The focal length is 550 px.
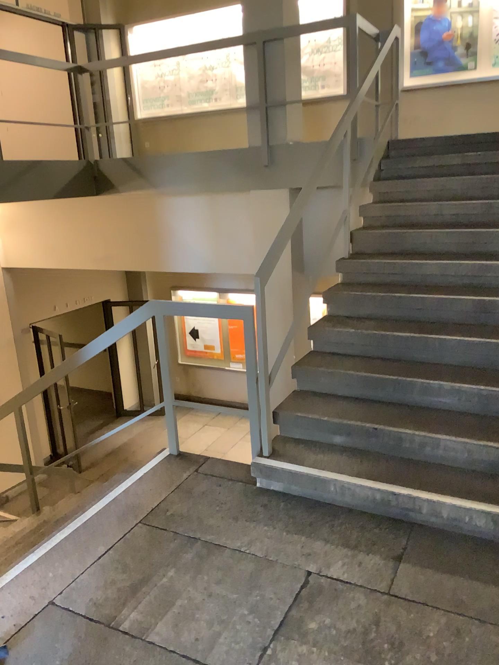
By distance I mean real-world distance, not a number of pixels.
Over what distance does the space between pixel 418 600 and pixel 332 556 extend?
15.1 inches

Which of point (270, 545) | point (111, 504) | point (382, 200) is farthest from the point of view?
point (382, 200)

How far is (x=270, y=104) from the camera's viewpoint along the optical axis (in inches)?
184

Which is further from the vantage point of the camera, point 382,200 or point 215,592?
point 382,200

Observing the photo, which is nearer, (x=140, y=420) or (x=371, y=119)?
(x=140, y=420)

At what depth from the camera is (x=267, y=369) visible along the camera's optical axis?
289cm

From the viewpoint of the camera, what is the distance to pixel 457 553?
2.29m

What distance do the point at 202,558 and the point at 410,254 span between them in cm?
243

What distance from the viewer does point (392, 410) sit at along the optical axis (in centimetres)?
286

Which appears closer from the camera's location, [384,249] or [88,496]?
[88,496]

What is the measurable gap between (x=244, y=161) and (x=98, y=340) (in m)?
2.40

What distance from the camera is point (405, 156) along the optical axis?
4645 mm

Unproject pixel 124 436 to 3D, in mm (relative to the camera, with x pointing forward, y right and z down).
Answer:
(3328, -747, 672)

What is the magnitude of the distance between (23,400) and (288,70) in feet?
10.9

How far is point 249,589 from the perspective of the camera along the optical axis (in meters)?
2.15

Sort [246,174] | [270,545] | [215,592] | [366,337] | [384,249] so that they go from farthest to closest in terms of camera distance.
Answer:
1. [246,174]
2. [384,249]
3. [366,337]
4. [270,545]
5. [215,592]

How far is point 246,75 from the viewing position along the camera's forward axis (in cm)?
472

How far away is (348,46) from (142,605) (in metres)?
4.04

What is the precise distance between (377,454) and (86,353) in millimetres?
1817

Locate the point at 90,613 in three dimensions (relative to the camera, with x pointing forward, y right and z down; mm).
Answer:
(2076, -593, 1085)

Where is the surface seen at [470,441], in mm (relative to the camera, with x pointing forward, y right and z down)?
(2615, 1054, 553)

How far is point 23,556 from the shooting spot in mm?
2604

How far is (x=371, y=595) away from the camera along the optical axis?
2.09 metres
